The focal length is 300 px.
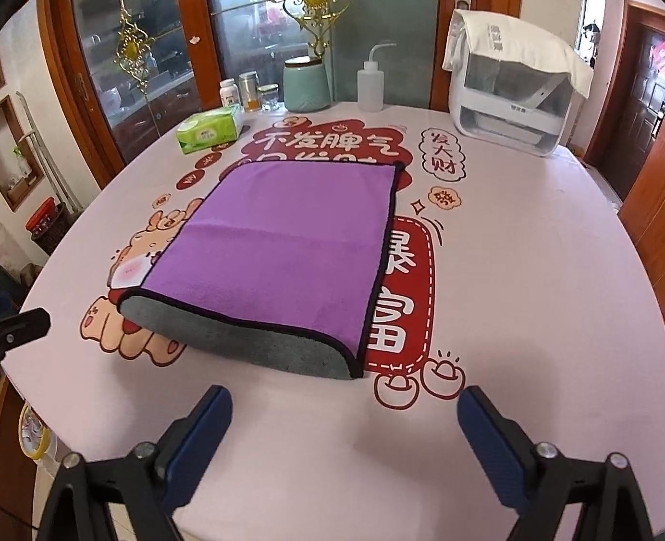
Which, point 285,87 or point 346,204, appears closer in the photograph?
point 346,204

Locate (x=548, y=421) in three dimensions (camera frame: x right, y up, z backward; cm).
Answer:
(20.6, -13.7, -19.7)

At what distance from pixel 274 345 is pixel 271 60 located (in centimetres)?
79.8

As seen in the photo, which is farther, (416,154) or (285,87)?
(285,87)

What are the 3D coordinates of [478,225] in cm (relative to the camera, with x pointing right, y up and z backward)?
(19.8, 6.6, -36.5)

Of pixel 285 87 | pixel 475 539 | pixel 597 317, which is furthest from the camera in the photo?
pixel 285 87

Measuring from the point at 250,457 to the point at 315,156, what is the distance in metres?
0.464

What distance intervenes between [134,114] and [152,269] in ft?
4.481

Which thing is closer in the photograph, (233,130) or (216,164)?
(216,164)

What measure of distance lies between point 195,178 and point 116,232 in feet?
0.584

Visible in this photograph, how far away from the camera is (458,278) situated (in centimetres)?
30.9

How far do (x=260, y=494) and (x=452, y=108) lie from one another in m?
0.745

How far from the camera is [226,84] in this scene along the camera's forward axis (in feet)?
2.175

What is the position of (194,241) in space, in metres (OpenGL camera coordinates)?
(-0.188, 0.044, -0.371)

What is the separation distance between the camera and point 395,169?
44.1 cm

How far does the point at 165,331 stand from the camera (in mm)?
278

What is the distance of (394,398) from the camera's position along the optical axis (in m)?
0.231

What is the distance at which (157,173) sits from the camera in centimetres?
54.1

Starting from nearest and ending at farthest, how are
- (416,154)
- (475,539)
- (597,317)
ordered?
(475,539), (597,317), (416,154)

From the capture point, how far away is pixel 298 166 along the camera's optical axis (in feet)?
1.536

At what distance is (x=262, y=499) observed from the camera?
0.180 m

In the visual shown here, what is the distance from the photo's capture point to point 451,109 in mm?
566

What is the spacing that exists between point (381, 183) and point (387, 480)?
0.376m
